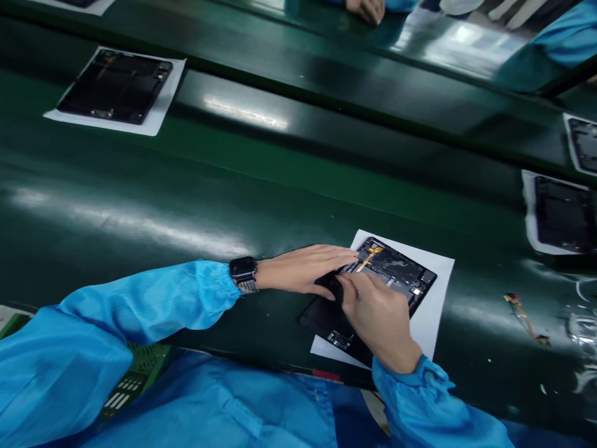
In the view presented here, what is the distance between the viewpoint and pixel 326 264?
28.3 centimetres

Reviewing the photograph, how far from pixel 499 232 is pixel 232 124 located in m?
0.651

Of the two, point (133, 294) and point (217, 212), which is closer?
point (133, 294)

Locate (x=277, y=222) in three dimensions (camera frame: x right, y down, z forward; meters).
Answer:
(-0.040, -0.003, 0.348)

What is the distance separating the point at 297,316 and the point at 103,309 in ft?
0.843

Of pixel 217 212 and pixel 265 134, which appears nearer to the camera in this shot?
pixel 217 212

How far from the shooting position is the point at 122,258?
0.276m

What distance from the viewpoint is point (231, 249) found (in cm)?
31.1

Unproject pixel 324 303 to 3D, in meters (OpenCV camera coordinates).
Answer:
(0.041, 0.175, 0.323)

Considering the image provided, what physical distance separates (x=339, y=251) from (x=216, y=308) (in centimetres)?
21.0

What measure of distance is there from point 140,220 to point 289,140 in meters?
0.352

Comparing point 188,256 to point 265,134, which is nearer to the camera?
point 188,256

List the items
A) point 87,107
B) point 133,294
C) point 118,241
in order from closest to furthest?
point 133,294, point 118,241, point 87,107

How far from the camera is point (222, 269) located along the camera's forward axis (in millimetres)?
263

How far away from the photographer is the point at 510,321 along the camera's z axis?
0.413 meters

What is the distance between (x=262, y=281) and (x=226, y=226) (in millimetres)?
139

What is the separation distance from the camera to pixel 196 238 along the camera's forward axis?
302 millimetres

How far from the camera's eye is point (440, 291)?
38.2 cm

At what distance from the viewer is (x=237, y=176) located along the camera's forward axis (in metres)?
0.353

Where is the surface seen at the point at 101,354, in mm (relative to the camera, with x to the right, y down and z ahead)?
(-198, 175, 165)

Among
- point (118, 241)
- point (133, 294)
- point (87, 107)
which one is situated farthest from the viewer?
point (87, 107)

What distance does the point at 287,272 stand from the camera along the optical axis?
272mm

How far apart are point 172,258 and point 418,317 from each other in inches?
17.26
